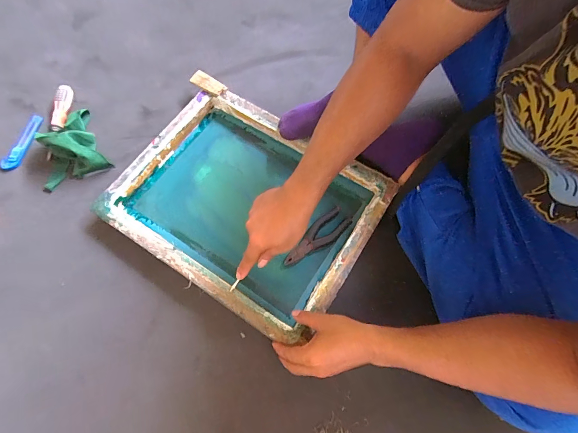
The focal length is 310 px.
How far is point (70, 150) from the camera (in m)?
0.61
